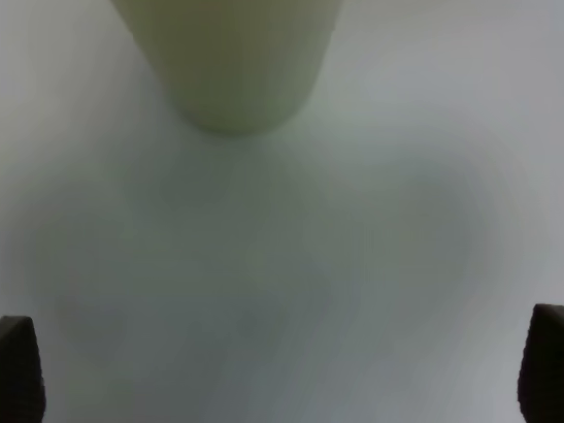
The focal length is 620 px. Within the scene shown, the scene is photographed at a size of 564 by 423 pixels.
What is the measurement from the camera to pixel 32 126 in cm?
20.2

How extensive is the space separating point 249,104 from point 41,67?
0.08 m

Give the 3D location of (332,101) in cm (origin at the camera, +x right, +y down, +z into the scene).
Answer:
(1.7, -3.7, 21.1)

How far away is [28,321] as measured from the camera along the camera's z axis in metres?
0.11

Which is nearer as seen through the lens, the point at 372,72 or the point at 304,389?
the point at 304,389

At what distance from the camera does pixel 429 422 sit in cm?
18.4

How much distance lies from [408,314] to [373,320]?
0.036 ft

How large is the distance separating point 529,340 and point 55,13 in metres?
0.18

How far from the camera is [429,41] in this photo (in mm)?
219

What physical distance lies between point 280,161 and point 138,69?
0.06 meters

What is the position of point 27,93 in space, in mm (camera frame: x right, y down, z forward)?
(-84, -39, 205)

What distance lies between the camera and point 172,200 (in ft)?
0.65

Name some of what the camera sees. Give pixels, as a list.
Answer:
- yellow-green cup [229,38]

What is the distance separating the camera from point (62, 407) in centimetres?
17.8

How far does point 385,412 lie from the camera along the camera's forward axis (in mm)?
184

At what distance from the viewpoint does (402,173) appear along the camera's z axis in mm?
205
